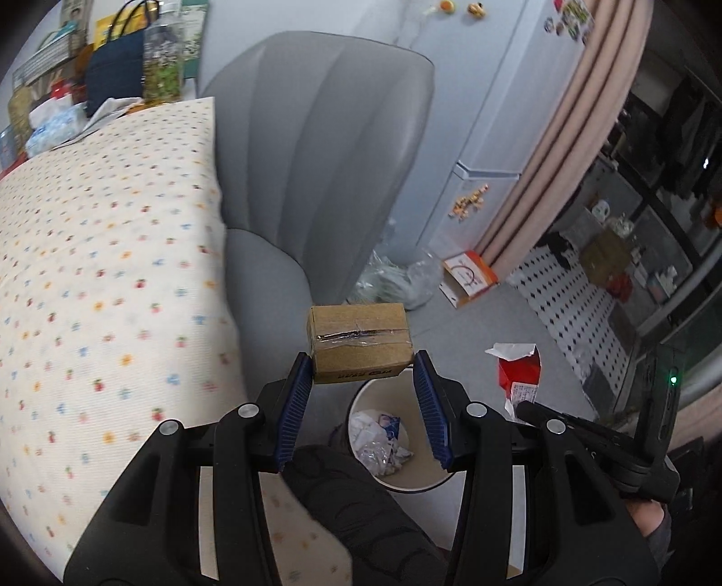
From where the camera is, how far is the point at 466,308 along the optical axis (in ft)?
3.995

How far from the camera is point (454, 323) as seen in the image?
3.766 ft

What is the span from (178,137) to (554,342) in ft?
5.573

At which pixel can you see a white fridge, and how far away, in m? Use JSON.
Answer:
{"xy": [497, 90], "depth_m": 0.573}

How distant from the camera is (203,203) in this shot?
212 millimetres

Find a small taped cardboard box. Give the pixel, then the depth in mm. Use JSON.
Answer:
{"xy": [359, 341], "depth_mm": 120}

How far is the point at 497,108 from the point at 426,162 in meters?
0.348

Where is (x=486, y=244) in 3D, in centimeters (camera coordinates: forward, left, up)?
(128.1, -62.9, 22.0)

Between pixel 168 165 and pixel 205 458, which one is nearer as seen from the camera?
pixel 205 458

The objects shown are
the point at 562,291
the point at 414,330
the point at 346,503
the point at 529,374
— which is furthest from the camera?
the point at 562,291

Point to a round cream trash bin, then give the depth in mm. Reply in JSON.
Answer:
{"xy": [392, 440], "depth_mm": 616}

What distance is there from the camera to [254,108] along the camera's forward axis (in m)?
0.430

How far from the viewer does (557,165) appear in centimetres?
83.5

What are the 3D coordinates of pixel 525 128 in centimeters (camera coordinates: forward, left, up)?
(73.8, -58.8, 57.3)

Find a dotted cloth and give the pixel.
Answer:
(103, 271)

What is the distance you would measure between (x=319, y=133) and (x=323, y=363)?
431 mm

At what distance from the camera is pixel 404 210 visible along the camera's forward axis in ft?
3.576

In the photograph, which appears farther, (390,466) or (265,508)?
(390,466)

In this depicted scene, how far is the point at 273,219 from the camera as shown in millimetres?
564

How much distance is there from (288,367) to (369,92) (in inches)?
18.06

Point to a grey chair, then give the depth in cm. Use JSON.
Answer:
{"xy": [315, 149], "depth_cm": 43.5}

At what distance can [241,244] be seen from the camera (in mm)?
565
